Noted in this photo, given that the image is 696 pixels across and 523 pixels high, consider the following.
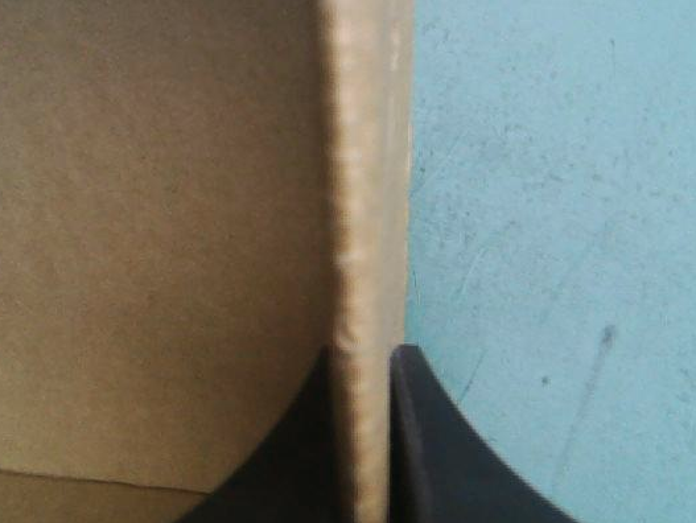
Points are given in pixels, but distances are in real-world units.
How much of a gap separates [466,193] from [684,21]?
0.141 m

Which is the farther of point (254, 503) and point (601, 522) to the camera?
point (601, 522)

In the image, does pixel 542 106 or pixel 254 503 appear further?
pixel 542 106

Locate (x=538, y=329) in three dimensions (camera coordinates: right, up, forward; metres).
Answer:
(0.092, -0.033, 0.316)

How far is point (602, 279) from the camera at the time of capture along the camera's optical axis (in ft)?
1.040

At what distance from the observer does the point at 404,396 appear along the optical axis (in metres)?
0.099

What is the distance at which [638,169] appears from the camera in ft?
1.048

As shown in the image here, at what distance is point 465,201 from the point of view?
0.321 metres

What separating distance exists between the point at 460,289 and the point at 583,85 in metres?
0.120

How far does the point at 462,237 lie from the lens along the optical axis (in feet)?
1.049

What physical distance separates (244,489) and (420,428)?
1.02 inches

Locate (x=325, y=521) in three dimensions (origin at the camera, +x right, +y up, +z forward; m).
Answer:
(-0.002, -0.027, 0.070)

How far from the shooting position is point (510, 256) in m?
0.319

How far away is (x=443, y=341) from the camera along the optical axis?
317 millimetres

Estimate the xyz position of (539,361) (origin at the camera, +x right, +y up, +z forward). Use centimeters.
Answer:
(9.2, -4.8, 31.5)

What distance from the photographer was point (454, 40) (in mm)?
324

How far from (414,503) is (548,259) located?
260 mm

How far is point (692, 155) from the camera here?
31.9 centimetres

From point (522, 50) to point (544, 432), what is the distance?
18.7 cm

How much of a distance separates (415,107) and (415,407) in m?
0.249
